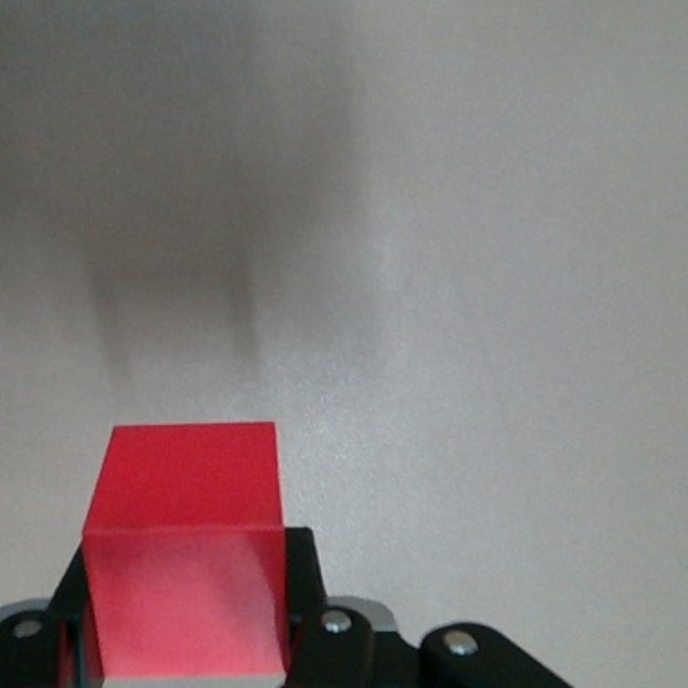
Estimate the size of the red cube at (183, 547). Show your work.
True size ≈ 4.9 cm
Edges: (181, 426), (187, 674)
Size in the image = √((187 − 181)² + (674 − 426)²) = 248 px
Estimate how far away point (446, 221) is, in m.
0.230
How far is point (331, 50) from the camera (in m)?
0.221
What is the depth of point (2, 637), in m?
0.114
